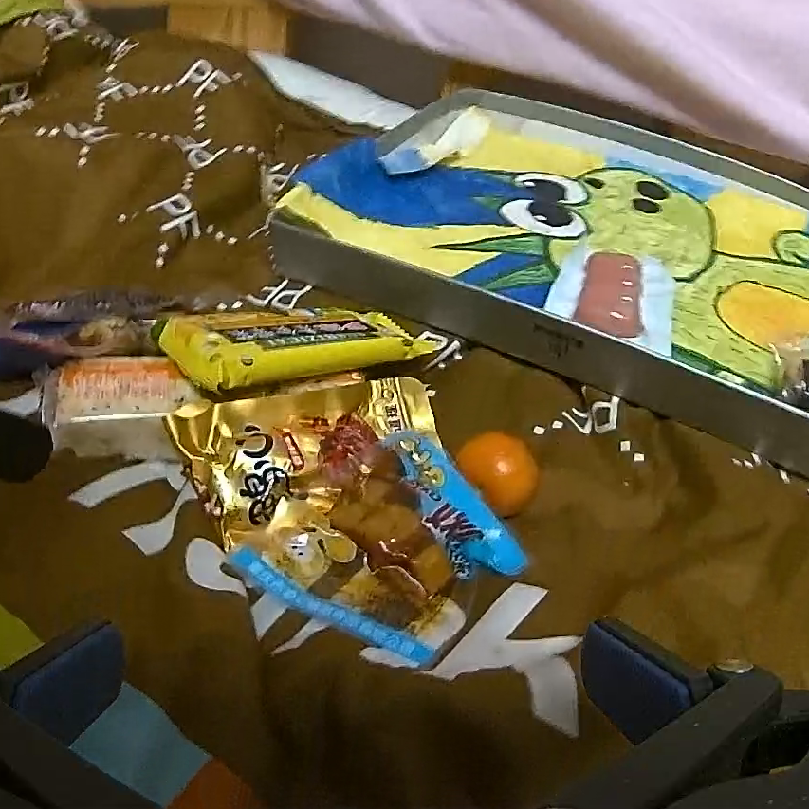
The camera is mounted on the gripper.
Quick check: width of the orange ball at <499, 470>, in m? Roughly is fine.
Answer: Approximately 0.03 m.
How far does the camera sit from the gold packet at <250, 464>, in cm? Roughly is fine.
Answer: Close to 25 cm.
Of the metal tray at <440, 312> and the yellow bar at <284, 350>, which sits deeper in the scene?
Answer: The metal tray is deeper.
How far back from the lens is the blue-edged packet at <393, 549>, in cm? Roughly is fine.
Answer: 23 cm, roughly.
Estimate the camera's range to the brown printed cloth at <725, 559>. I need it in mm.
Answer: It's about 213 mm away.
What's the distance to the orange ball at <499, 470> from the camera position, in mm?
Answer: Depth: 259 mm.
